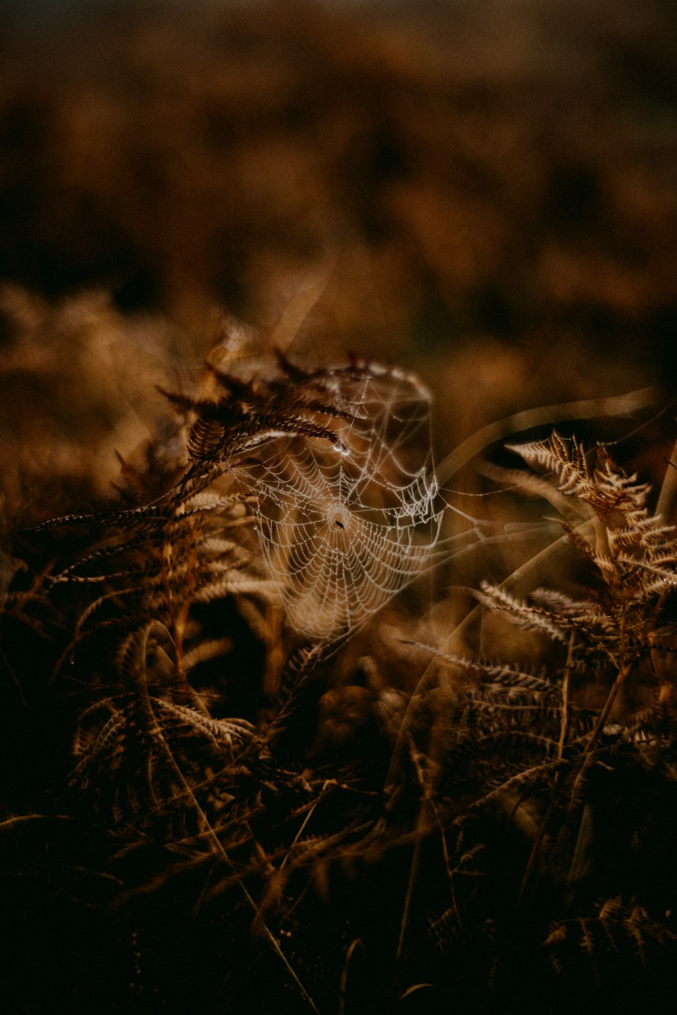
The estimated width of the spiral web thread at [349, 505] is 18.1 cm.
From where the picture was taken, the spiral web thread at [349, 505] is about 54.8 cm away.
